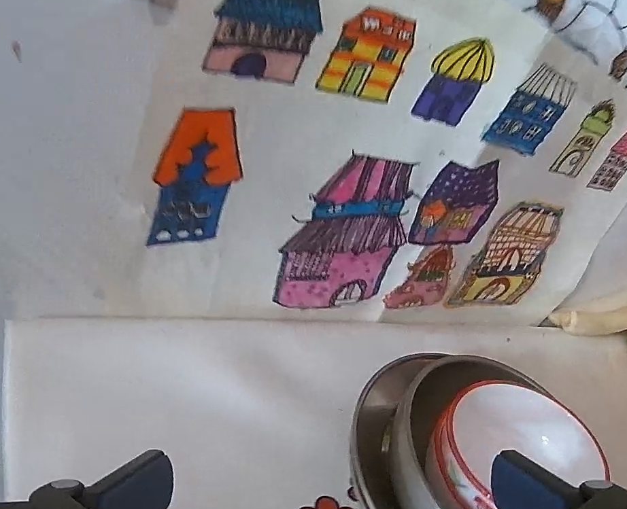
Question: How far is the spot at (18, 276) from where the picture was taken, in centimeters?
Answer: About 23.9 centimeters from the camera.

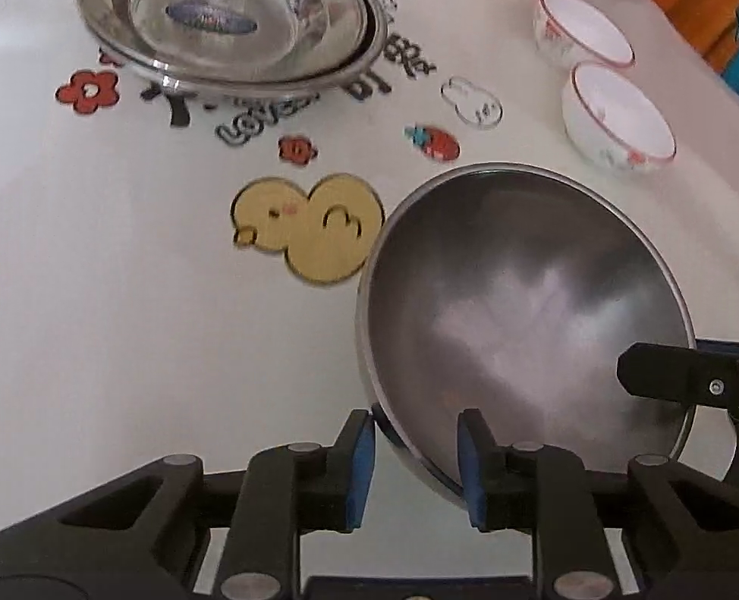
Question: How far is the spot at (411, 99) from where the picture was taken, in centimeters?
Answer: About 30.9 centimeters from the camera.

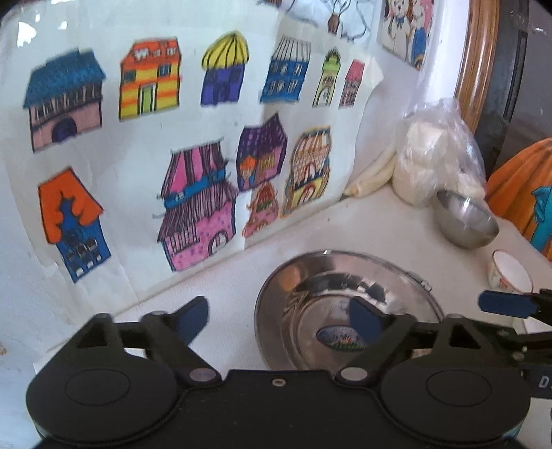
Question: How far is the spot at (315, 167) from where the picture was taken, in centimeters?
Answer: About 29.4 centimeters from the camera.

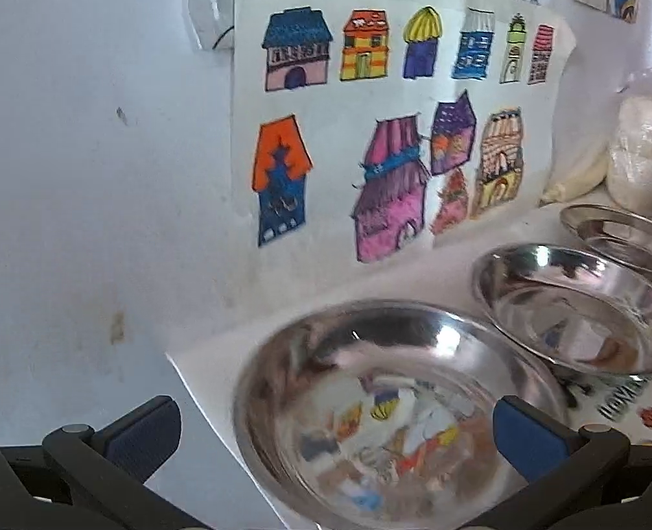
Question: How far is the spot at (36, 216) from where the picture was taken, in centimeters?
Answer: About 21.3 centimeters from the camera.

